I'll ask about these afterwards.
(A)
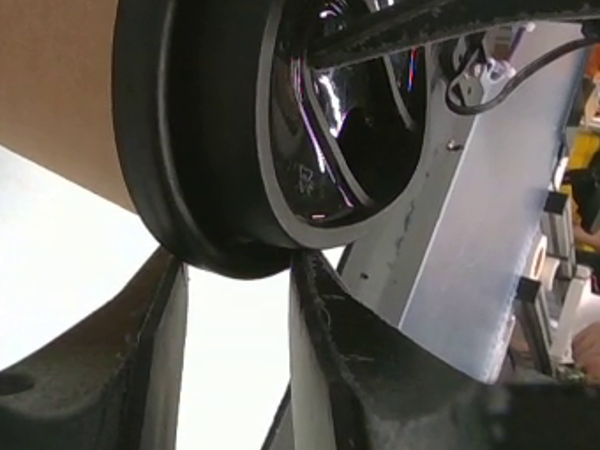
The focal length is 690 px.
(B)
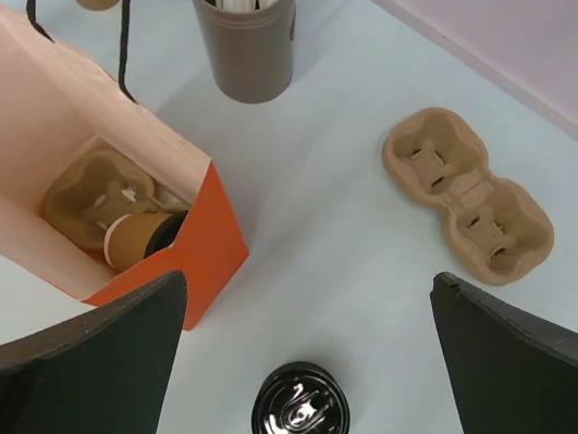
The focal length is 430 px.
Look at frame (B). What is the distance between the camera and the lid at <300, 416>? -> 387 mm.
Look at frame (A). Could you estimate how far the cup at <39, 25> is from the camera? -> 120 mm.
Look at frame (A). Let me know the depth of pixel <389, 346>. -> 91 mm.
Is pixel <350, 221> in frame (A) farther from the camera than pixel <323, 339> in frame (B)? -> No.
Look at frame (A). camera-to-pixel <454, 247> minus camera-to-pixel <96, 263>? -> 358 mm.
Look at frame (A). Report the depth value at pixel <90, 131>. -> 118 mm.
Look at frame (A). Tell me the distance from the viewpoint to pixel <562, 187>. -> 929 mm.
